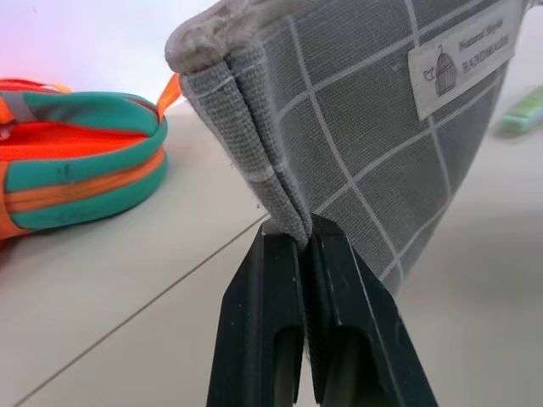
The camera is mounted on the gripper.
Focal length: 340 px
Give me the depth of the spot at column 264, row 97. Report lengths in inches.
2.5

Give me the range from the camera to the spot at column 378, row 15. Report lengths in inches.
4.1

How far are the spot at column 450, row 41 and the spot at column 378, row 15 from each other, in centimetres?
4.2

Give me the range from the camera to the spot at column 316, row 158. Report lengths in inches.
4.1

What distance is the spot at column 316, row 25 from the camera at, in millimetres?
91

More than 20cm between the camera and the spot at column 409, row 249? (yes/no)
No.

